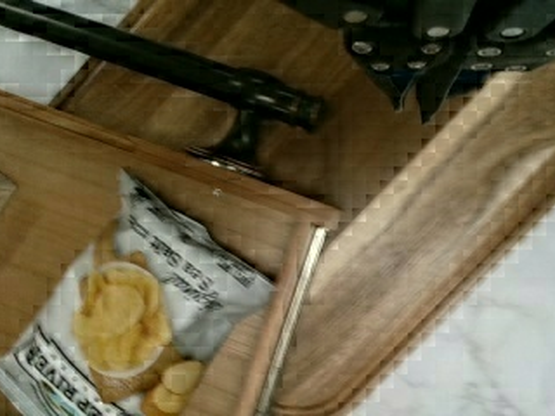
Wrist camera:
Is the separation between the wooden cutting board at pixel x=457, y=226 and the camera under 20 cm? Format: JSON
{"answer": false}
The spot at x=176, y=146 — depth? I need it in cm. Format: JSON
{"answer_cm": 39}
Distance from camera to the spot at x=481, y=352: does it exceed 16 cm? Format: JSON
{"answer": true}
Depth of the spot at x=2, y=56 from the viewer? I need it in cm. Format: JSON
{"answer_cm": 42}
